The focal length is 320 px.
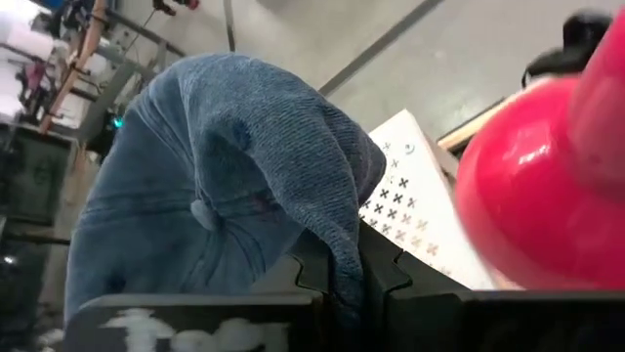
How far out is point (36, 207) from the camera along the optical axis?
11.119 feet

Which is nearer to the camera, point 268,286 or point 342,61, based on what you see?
point 268,286

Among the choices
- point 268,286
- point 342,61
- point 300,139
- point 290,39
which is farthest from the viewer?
point 290,39

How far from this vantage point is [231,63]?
10.8cm

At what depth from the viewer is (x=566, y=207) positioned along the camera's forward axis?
13.4 centimetres

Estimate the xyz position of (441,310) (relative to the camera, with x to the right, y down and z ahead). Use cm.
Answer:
(1.8, 1.8, 4.4)

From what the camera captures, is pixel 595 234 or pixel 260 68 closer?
pixel 260 68

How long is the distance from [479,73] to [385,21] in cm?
58.9

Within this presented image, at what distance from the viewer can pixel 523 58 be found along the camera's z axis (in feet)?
3.575

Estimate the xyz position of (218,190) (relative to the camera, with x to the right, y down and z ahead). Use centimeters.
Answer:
(-3.9, 0.6, 13.4)

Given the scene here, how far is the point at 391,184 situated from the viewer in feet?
0.681

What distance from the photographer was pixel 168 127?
13.9cm

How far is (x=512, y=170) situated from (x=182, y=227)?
0.162 m

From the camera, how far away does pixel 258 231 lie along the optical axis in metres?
0.141

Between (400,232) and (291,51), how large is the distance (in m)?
1.998

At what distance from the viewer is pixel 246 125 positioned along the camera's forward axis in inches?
3.69

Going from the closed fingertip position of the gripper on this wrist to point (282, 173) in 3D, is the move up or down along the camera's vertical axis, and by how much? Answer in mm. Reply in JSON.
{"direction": "up", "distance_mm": 19}

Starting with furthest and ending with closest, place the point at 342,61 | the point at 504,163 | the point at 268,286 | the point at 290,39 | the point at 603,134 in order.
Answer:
1. the point at 290,39
2. the point at 342,61
3. the point at 504,163
4. the point at 603,134
5. the point at 268,286

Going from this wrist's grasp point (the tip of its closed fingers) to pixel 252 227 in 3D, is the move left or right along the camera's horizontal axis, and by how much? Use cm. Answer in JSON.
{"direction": "left", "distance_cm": 3.6}

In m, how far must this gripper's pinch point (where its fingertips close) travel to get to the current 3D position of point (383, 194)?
0.106

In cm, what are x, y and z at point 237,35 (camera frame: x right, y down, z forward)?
(-59.0, -114.1, 256.5)

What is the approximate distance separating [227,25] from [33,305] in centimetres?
350.4

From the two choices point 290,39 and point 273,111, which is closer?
point 273,111

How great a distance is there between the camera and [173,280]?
0.516 feet

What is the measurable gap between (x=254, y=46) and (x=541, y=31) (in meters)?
1.805

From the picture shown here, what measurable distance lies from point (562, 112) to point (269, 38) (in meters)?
2.332

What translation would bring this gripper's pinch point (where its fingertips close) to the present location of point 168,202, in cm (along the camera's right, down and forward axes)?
(-8.1, -0.6, 4.8)
